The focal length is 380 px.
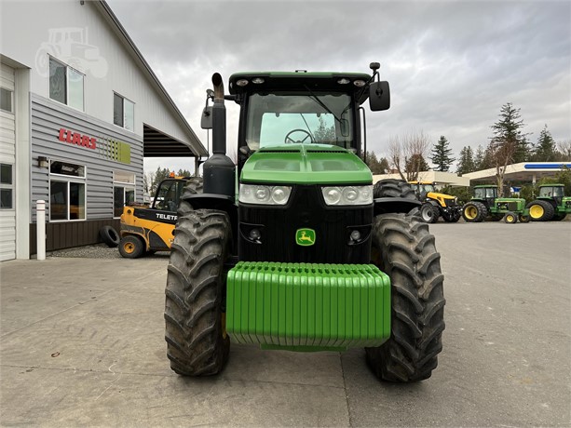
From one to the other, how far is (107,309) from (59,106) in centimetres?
756

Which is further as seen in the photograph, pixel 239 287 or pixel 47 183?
pixel 47 183

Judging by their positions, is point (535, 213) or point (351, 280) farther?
point (535, 213)

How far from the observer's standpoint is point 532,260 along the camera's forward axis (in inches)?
352

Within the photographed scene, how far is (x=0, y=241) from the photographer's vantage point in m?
8.55

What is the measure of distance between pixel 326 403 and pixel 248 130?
2503 mm

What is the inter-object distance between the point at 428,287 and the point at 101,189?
1200 centimetres

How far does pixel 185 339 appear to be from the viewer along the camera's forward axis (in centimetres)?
259

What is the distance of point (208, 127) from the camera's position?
392 cm

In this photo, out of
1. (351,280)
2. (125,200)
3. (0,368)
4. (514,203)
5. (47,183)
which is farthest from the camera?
(514,203)

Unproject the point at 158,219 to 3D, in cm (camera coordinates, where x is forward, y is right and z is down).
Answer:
(940, -317, 13)

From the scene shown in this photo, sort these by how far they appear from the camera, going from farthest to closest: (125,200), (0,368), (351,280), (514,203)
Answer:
(514,203)
(125,200)
(0,368)
(351,280)

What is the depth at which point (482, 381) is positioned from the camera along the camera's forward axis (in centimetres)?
299

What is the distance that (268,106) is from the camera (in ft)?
12.1

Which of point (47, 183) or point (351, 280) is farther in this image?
point (47, 183)

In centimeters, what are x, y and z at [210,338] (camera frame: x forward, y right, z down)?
(263, -52, 87)

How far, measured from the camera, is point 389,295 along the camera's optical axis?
2228 millimetres

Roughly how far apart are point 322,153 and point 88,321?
3.35 metres

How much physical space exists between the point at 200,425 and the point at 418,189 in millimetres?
21890

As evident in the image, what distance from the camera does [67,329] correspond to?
4.02 metres

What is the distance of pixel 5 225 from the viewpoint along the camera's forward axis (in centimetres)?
870

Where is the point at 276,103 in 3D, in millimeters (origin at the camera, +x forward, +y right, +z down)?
(3658, -90, -1075)

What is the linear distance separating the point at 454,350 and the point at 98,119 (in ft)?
38.9
